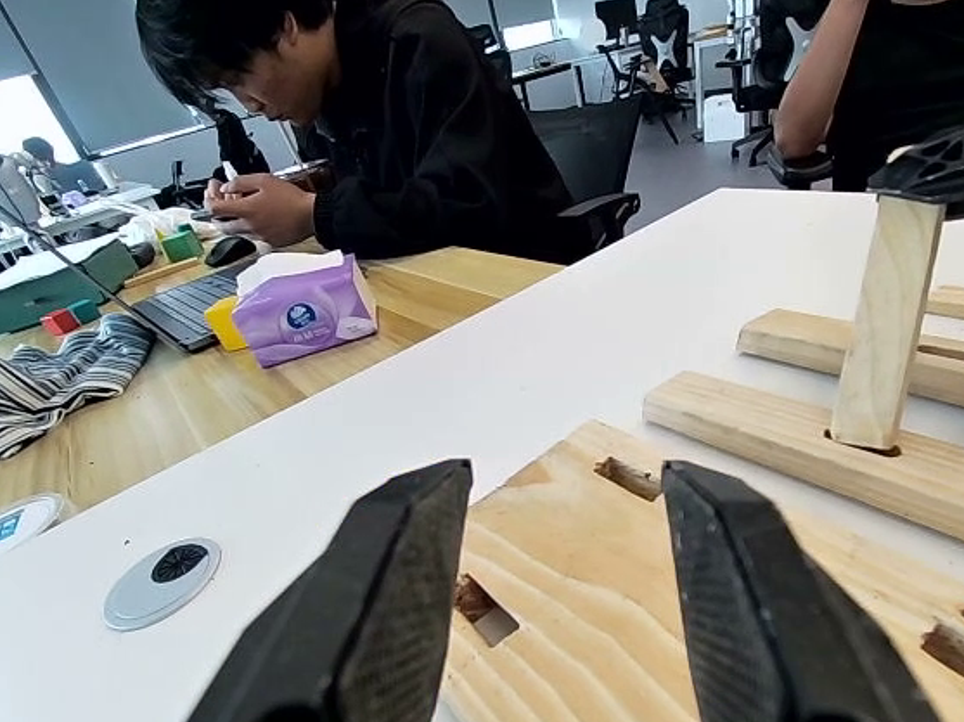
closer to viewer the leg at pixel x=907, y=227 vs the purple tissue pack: The leg.
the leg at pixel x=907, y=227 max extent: 4.0 inches.
